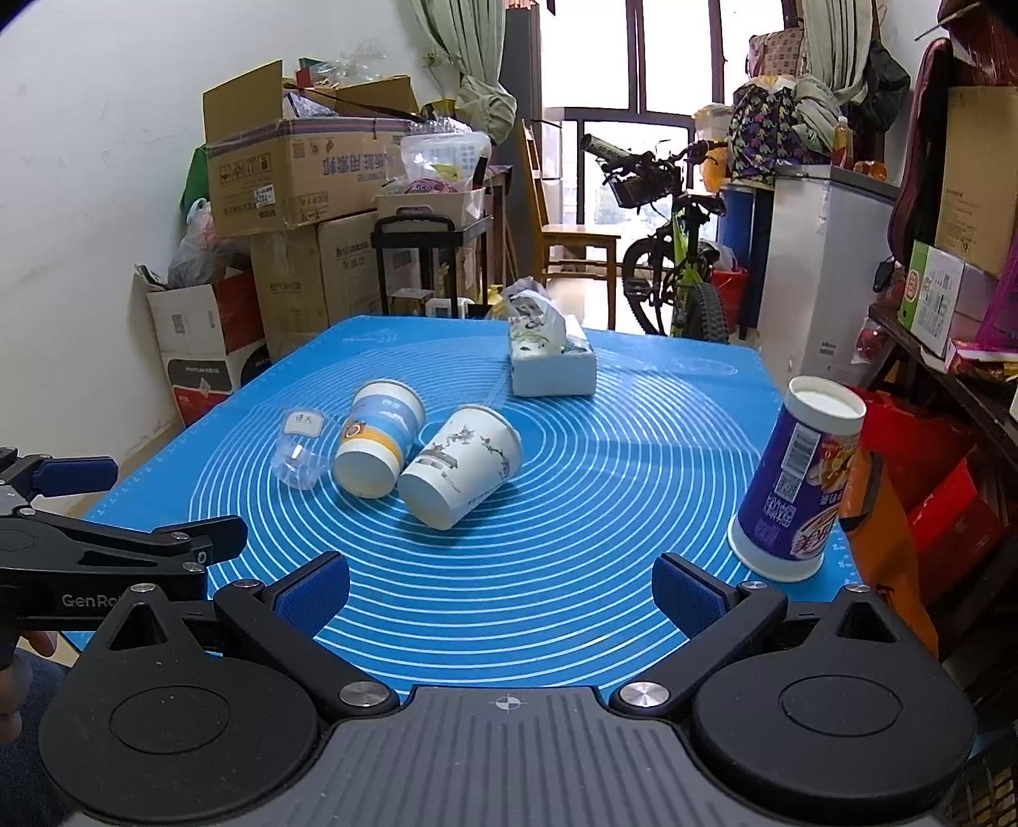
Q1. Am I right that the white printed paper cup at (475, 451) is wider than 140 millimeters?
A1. Nope

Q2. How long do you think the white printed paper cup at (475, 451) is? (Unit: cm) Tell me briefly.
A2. Tip to tip, the white printed paper cup at (475, 451) measures about 9.6 centimeters.

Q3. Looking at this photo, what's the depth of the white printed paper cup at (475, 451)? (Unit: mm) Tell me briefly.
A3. In camera coordinates, the white printed paper cup at (475, 451) has a depth of 333 millimeters.

